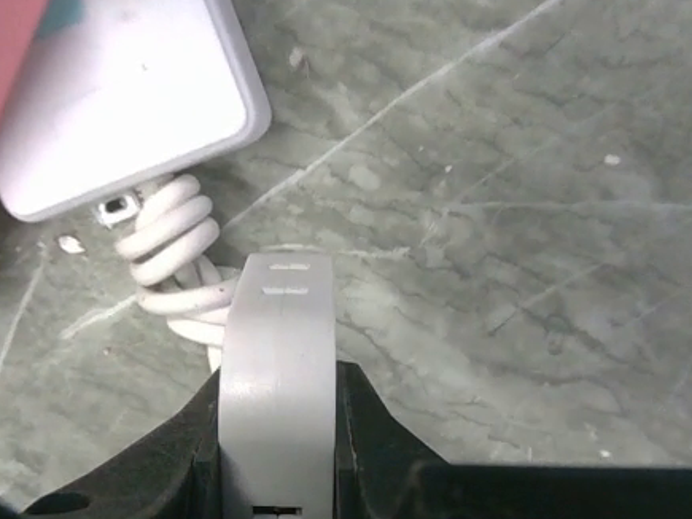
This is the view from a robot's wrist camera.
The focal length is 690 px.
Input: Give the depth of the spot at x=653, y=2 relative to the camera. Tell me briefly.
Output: The z-distance from the camera to the spot at x=653, y=2 is 20.0 cm.
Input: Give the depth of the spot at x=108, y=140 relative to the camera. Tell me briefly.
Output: The z-distance from the camera to the spot at x=108, y=140 is 18.5 cm.
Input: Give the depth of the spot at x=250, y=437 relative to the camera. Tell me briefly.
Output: The z-distance from the camera to the spot at x=250, y=437 is 9.3 cm.
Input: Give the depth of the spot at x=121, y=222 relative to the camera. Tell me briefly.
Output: The z-distance from the camera to the spot at x=121, y=222 is 22.0 cm.
